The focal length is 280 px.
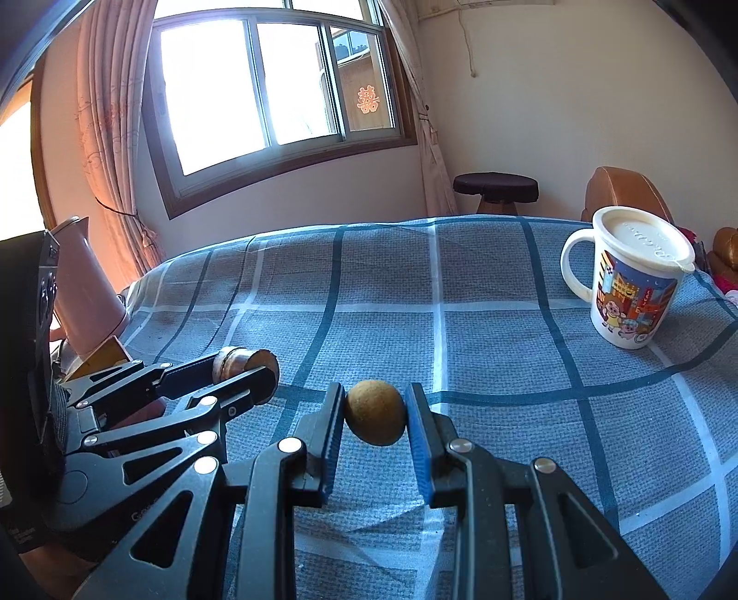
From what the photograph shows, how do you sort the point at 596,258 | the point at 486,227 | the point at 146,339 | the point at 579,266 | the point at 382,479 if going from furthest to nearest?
1. the point at 146,339
2. the point at 486,227
3. the point at 579,266
4. the point at 596,258
5. the point at 382,479

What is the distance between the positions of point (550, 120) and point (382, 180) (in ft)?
4.58

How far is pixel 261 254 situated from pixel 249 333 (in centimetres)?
11.6

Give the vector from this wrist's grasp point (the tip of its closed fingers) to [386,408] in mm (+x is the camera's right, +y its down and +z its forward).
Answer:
(5, -1, -23)

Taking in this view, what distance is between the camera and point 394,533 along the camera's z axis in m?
0.11

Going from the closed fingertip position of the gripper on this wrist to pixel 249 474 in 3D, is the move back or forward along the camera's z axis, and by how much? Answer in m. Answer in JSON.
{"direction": "back", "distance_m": 0.061}

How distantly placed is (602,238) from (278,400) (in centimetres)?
27.2

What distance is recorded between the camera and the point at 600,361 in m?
0.17

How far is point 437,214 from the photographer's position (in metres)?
2.21

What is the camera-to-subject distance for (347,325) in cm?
26.1

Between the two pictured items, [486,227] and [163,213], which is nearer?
[486,227]

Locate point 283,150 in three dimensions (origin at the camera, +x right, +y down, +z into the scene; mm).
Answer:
(-463, -874, 1243)

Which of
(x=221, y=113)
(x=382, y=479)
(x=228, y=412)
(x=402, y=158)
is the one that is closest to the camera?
(x=228, y=412)

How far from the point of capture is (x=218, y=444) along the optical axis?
81 mm

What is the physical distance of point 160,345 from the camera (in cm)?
28.7

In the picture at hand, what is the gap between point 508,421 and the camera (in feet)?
0.50

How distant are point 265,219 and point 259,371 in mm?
1298

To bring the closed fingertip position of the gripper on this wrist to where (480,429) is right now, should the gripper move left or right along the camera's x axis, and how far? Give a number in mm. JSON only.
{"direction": "right", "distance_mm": 63}

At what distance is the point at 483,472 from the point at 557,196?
2.36m

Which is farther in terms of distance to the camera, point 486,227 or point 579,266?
point 486,227

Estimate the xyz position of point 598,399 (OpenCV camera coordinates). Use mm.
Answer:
(158, 57, 144)

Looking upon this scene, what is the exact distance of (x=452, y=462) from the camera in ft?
0.24

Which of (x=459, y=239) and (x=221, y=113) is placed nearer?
(x=459, y=239)

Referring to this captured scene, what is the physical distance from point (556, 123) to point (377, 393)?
7.697ft

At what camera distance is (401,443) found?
0.15m

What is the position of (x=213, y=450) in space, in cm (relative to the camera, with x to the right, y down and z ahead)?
(-5.4, 4.5, 7.7)

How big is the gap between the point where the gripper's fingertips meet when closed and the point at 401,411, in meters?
0.02
